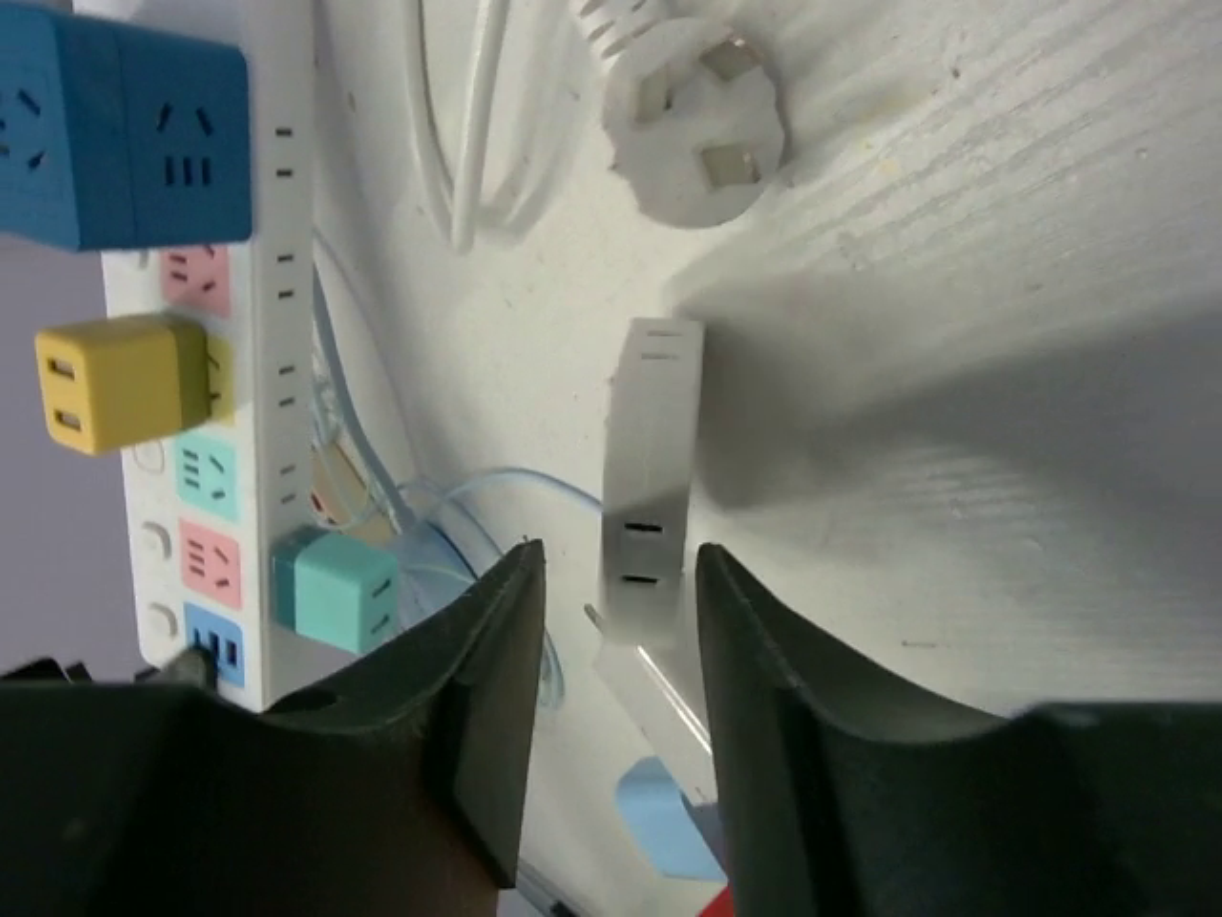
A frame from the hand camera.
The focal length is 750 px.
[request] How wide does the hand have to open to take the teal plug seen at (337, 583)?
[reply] about 5.1 centimetres
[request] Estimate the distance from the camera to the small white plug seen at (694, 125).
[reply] about 13.2 centimetres
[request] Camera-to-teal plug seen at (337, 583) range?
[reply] about 28.8 centimetres
